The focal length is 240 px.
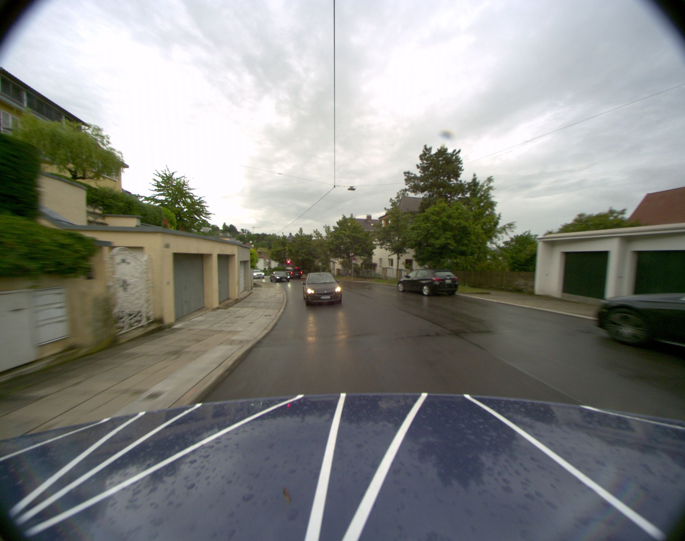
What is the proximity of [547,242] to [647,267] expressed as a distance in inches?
148

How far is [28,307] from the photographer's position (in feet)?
11.3

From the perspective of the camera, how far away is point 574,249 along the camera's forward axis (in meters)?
11.7

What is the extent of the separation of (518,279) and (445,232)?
5.10 meters

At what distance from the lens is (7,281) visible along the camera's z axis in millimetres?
3101

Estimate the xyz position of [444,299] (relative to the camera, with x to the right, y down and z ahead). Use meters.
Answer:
(5.24, 1.37, 12.50)

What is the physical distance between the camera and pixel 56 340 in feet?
12.4

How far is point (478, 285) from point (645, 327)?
564 inches

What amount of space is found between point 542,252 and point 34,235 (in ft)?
59.0

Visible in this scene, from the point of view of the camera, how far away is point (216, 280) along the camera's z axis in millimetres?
9444

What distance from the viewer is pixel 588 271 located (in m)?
11.3

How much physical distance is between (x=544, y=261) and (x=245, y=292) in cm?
1843

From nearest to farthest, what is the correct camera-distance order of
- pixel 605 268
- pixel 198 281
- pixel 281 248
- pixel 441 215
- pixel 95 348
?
pixel 95 348 → pixel 198 281 → pixel 605 268 → pixel 441 215 → pixel 281 248

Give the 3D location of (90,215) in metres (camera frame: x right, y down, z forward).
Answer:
(-11.10, -2.54, 10.55)

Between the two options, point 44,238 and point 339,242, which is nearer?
point 44,238

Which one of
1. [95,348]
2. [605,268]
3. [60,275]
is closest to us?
[60,275]

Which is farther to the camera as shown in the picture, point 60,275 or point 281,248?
point 281,248

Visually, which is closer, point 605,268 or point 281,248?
point 605,268

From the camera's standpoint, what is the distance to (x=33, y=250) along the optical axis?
3315mm

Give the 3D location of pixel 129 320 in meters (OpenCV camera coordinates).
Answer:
(-4.76, 1.06, 5.35)

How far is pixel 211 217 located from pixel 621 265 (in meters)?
37.2

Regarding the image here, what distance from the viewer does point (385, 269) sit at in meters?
31.1

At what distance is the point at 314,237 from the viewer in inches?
1531
